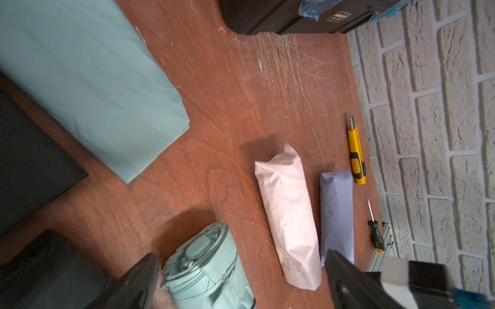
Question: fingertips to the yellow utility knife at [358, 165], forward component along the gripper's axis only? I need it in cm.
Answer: About 29.1 centimetres.

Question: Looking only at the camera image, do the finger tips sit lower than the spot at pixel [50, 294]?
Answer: No.

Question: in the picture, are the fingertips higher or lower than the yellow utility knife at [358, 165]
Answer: Lower.

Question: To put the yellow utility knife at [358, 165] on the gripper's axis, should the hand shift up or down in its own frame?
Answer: Down.

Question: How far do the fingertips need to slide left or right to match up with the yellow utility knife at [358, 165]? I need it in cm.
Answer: Right by 26.7 centimetres.

